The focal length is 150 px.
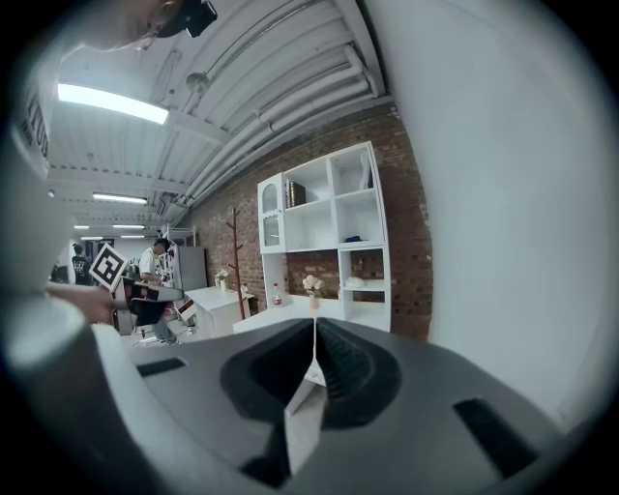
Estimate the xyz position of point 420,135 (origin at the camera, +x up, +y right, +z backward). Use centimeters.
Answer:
(71.4, 68.8, -67.7)

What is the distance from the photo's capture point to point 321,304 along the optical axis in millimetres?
1230

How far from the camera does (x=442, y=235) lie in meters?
0.68

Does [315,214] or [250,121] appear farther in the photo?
[250,121]

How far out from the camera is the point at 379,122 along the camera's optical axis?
1.01 m

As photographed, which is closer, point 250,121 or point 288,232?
point 288,232

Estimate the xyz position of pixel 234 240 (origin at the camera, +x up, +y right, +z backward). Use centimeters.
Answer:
(6.3, -77.5, -134.1)

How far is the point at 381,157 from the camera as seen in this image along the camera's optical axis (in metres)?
1.03

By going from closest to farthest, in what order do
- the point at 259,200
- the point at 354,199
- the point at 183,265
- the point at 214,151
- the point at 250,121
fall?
the point at 354,199
the point at 259,200
the point at 250,121
the point at 214,151
the point at 183,265

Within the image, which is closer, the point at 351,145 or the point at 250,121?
the point at 351,145

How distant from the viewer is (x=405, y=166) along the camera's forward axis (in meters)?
0.94

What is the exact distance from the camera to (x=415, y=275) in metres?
0.93

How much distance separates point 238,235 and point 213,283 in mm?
1366

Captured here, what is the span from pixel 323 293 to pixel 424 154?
1344 millimetres

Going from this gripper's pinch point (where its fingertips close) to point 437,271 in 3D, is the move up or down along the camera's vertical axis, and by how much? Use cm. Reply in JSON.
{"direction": "down", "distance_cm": 10.7}

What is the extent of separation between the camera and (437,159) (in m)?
0.55

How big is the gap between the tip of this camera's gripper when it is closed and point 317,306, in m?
1.21

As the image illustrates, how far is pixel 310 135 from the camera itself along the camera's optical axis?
137.4cm

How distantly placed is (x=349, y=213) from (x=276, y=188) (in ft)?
2.08

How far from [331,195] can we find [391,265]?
67.5cm

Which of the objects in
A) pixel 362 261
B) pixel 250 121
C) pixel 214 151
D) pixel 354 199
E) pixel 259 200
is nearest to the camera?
pixel 354 199

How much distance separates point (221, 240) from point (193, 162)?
1571mm

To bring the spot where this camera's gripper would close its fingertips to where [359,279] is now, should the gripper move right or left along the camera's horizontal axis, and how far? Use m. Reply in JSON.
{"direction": "right", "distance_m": 0.292}

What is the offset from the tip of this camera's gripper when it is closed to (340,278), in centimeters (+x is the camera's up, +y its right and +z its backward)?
(-15.0, 18.1, -78.8)

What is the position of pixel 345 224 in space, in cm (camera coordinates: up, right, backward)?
(15.8, 23.6, -103.4)

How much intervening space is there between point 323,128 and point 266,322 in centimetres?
190.3

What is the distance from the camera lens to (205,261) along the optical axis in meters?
2.70
